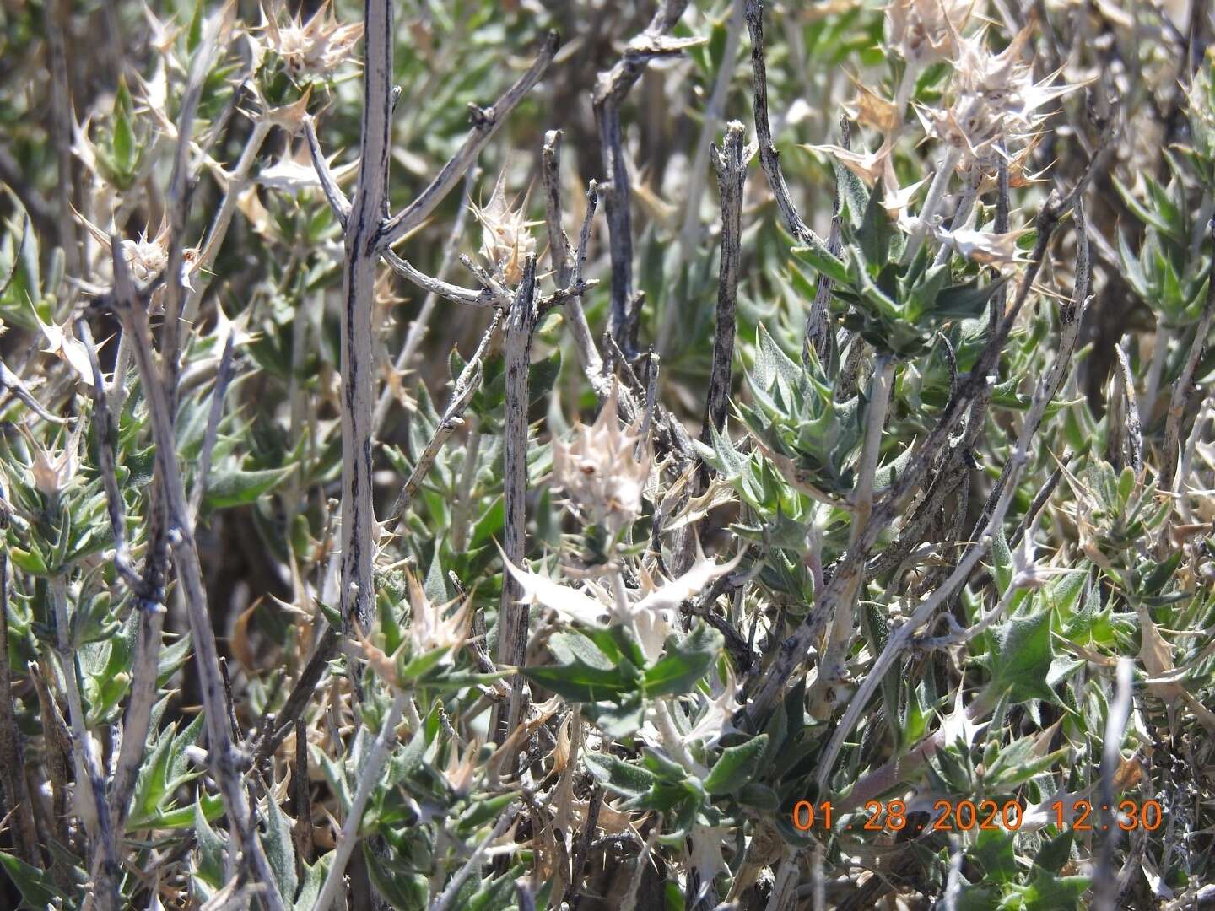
> To pick up the bare branch at (514, 497), how wide is it across?
Around 0.6 centimeters.
> Next: overall length of the dried seed head at (602, 469).
Around 3.1 centimeters.
> What's the minimum gripper opening that fits around the dried seed head at (602, 469)?
Around 2.1 centimeters.
> From the camera, how far is the dried seed head at (602, 469)?
Around 41.2 centimeters.
> How long is it, the green leaf at (279, 848)?
Around 2.5 centimeters.
> how long the pale bract at (623, 607) in real life
Around 4.9 centimeters.
> What's the length of the vector from the pale bract at (623, 607) to the bare branch at (514, 497)?
Around 6.7 centimeters.
